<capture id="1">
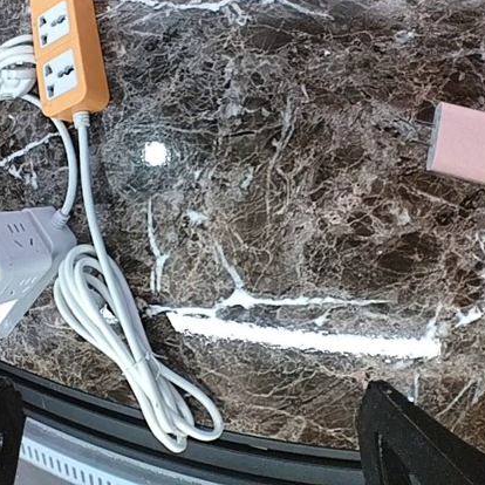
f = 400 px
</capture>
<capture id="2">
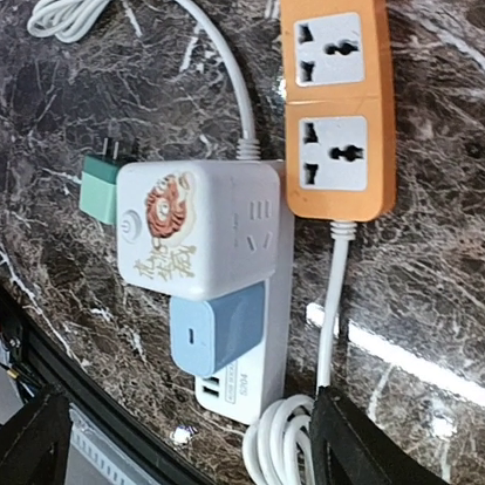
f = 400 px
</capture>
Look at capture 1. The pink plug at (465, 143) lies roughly 206 mm from the fingertips.
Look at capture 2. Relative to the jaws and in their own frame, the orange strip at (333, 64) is 65 mm to the right, 72 mm up and 121 mm forward.
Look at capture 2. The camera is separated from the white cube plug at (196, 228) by 153 mm.
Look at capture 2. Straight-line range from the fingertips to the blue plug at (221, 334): 85 mm.
